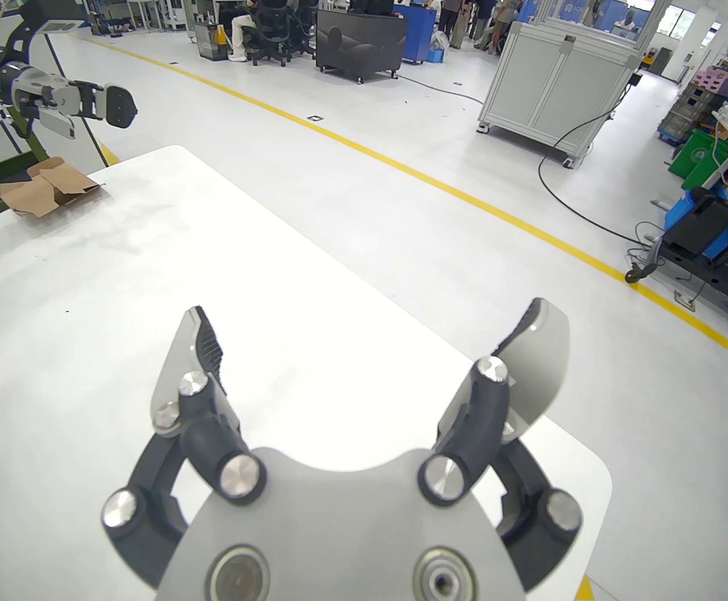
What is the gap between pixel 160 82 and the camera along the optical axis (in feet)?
6.885

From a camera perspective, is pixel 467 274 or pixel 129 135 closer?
pixel 467 274

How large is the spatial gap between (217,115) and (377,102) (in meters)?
1.480

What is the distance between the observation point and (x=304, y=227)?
1382mm

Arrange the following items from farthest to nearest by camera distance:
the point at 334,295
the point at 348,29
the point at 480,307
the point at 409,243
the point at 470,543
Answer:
the point at 348,29 → the point at 409,243 → the point at 480,307 → the point at 334,295 → the point at 470,543

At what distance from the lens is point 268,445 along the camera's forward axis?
0.279 metres

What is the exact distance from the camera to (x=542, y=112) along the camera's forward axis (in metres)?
2.210

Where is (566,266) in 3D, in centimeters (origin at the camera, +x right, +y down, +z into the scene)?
(114.4, -9.5, 146.4)

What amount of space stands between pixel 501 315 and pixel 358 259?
70.6 cm

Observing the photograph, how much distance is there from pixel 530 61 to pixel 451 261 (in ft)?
6.616

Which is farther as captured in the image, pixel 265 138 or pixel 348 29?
pixel 348 29

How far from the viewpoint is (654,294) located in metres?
1.400

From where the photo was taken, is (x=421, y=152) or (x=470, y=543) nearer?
(x=470, y=543)

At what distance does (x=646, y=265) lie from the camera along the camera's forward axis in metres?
1.328

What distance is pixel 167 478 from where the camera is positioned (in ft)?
0.231

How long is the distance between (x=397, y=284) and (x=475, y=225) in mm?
706

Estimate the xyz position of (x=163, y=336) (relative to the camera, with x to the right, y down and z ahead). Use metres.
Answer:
(-0.256, 0.068, 0.344)

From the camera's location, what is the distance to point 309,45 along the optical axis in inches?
114.96

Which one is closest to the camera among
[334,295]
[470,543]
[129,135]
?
[470,543]

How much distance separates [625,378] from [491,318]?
59.8 centimetres

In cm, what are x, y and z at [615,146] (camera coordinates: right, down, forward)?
(286.1, -153.3, 283.6)

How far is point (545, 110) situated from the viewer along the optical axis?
2191mm

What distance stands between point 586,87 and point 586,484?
286.4cm
